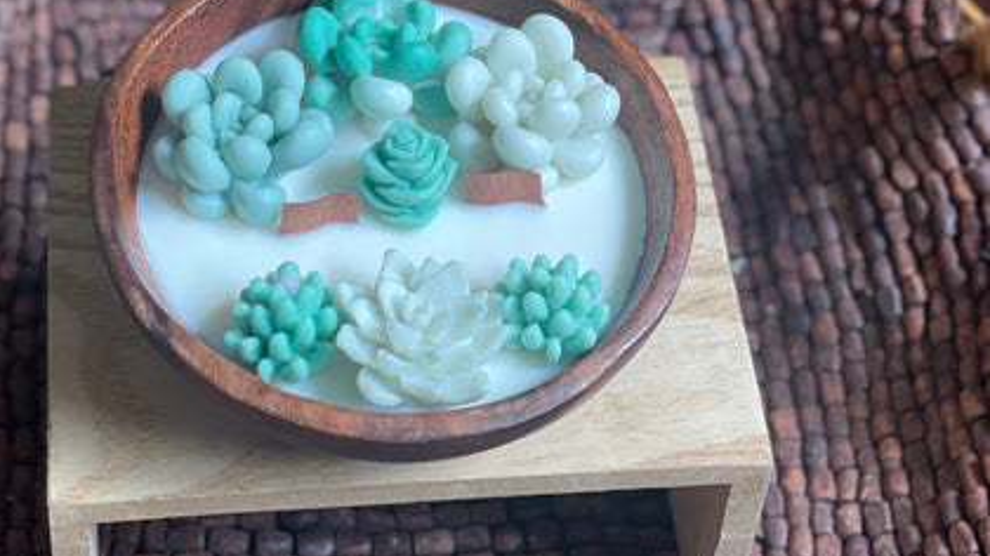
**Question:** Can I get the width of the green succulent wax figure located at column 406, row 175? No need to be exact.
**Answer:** 3 cm

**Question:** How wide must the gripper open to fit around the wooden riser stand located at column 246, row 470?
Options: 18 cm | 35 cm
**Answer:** 18 cm

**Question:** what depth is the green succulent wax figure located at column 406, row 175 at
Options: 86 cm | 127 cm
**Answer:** 86 cm

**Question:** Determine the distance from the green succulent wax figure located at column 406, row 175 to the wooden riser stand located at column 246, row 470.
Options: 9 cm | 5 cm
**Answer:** 9 cm

